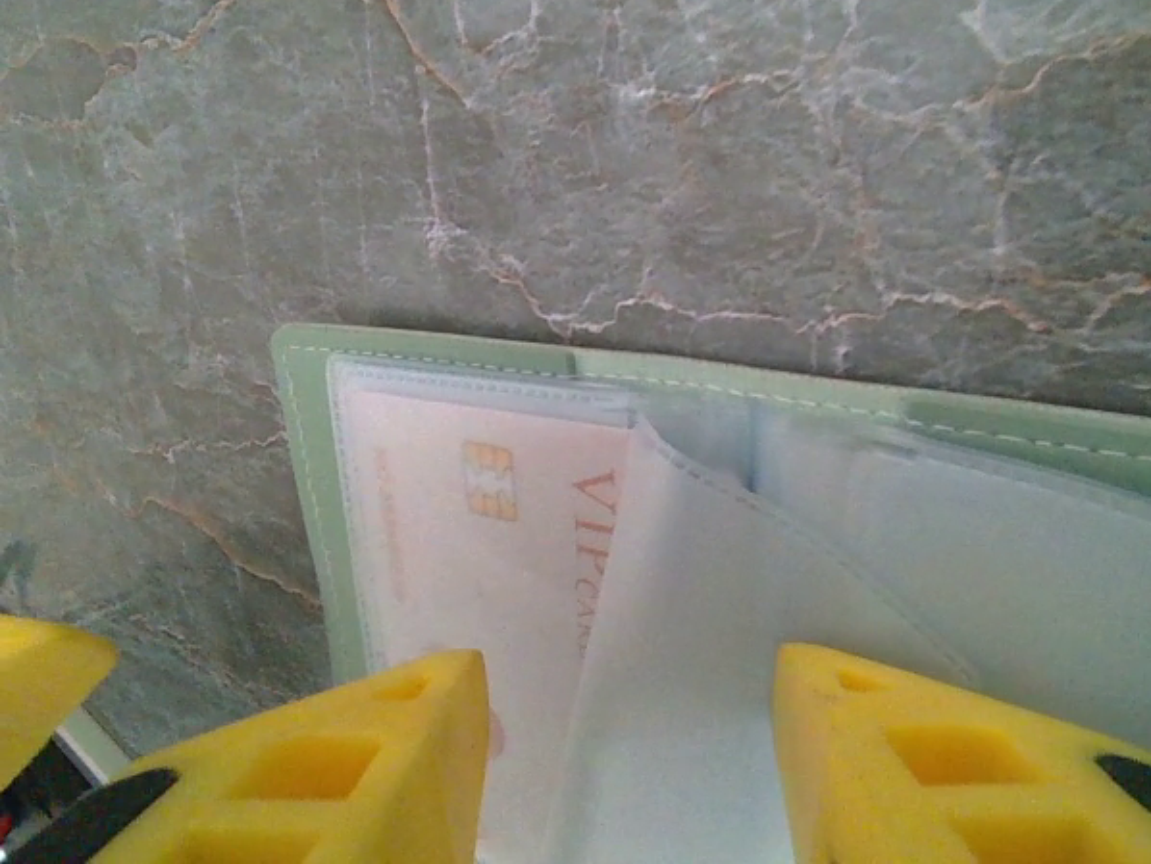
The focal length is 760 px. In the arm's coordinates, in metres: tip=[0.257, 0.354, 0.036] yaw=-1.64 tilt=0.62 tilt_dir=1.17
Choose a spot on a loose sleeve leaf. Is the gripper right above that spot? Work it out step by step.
Loose sleeve leaf: pixel (713, 653)
Going straight down, the gripper lands at: (672, 636)
Offset right in the image: about 0.006 m
Offset up in the image: about -0.002 m
Image right, in the arm's axes = (cos(yaw), sin(yaw)) = (cos(-1.64), sin(-1.64)) = (-0.069, -0.998)
Image up, in the arm's axes = (-sin(yaw), cos(yaw)) = (0.998, -0.069)
Move = offset right * image right + offset up * image up = 0.006 * (-0.069, -0.998) + (-0.002) * (0.998, -0.069) = (-0.002, -0.006) m
Goal = tip + move = (0.257, 0.354) + (-0.002, -0.006) = (0.255, 0.348) m
Length of the move = sqrt((-0.002)^2 + (-0.006)^2) = 0.006 m
Lined up (within 0.02 m)? 0.006 < 0.02, so yes
